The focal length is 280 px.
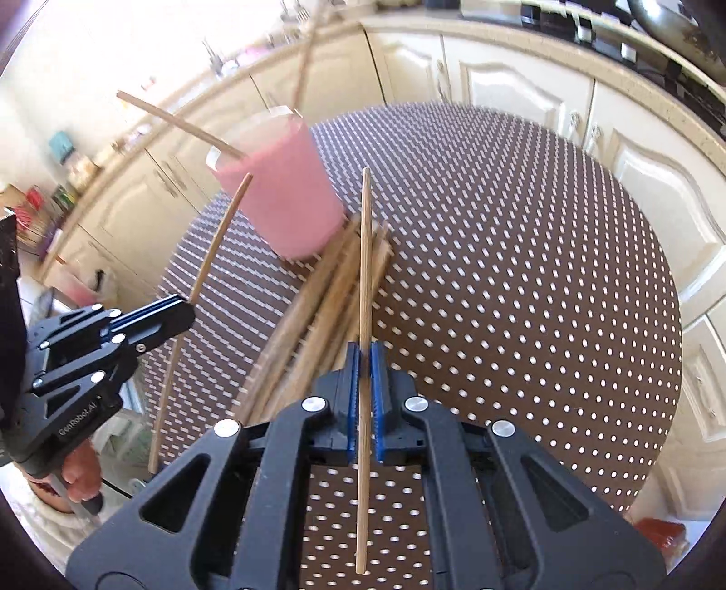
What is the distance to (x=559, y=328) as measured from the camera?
0.153 m

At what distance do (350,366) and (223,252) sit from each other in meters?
0.237

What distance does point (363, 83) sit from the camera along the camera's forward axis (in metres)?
0.826

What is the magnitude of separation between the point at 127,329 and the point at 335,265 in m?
0.162

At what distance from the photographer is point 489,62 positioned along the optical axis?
0.398m

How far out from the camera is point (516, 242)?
0.637 ft

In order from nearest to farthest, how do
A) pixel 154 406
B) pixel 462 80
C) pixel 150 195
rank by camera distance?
pixel 154 406 → pixel 462 80 → pixel 150 195

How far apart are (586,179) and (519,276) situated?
0.507 ft

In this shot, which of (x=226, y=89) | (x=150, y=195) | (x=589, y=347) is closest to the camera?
(x=589, y=347)

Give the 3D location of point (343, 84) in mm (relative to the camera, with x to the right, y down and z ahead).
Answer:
(-76, -682, 801)

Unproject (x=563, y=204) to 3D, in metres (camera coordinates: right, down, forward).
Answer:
(0.182, -0.069, 0.203)

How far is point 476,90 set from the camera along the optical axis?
0.496 metres

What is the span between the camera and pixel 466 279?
0.625ft

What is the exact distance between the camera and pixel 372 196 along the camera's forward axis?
0.256m

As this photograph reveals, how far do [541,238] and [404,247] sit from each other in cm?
11.3

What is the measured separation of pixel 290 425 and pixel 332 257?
0.172 m

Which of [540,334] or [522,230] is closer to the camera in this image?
[540,334]

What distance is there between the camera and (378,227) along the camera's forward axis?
23.5 cm

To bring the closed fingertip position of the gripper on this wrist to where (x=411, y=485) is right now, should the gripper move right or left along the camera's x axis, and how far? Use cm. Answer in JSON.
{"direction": "right", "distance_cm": 2.6}

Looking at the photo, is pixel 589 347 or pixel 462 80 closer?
pixel 589 347

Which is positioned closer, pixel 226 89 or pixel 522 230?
pixel 522 230

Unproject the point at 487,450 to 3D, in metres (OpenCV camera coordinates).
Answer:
(0.033, 0.047, 0.060)

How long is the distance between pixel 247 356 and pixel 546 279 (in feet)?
0.775

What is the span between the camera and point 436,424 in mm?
68

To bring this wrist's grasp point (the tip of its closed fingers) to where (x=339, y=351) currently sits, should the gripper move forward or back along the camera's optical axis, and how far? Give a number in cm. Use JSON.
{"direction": "forward", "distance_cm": 6.0}

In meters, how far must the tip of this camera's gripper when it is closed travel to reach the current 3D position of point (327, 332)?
0.072

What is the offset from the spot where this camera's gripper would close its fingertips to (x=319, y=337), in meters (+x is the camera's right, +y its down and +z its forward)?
(-0.034, 0.005, 0.065)
